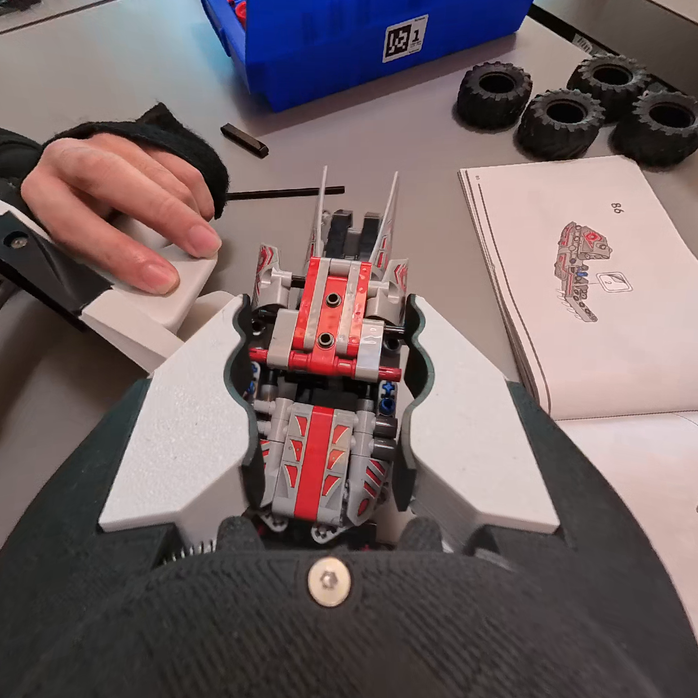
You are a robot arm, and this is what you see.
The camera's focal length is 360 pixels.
Distance of the black axle at (x=286, y=192) from the lens in centimeters? Round it. Answer: 28 cm
what is distance between the grey table at (x=93, y=76) and the surface at (x=486, y=24)
Use centimeters. Round it. Answer: 40 cm
How far apart are the black axle at (x=286, y=192) and the open instruction booklet at (x=597, y=281) in real space, point to point in centimeters? Round it. Answer: 23 cm
